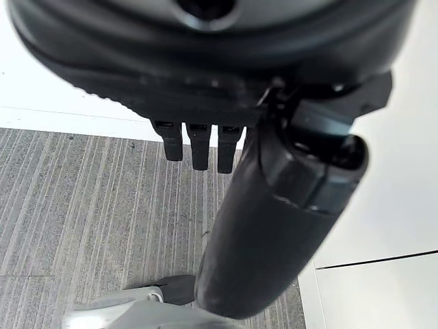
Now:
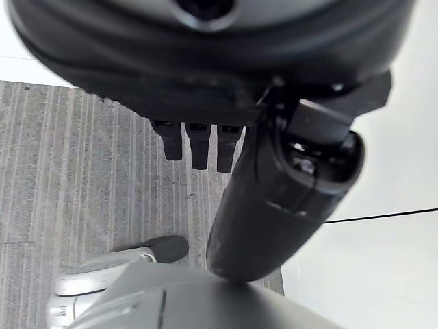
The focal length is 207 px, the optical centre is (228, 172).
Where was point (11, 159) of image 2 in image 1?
[48, 197]
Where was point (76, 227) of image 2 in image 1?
[95, 263]
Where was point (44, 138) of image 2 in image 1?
[79, 179]
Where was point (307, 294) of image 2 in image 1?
out of view
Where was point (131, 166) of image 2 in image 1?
[151, 203]
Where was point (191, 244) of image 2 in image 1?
hidden
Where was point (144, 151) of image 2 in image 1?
[164, 190]
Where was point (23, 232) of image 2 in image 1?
[46, 265]
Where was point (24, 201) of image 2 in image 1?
[53, 235]
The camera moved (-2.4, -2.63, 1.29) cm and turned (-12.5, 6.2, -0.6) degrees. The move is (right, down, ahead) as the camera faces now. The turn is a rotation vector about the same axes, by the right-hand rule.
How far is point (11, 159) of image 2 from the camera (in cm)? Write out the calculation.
Same point in image 1: (48, 197)
Lens distortion: small
With the camera's turn undone = (48, 197) rotated by (12.5, -6.2, 0.6) degrees = (5, 150)
Parallax in y = 150 - 159 = -9 px, too small to triangulate
Depth ~ 52.2 cm
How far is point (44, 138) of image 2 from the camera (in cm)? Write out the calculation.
Same point in image 1: (79, 179)
Lens distortion: small
With the camera's turn undone = (79, 179) rotated by (12.5, -6.2, 0.6) degrees = (39, 130)
Parallax in y = 130 - 138 = -8 px, too small to triangulate
Depth ~ 55.6 cm
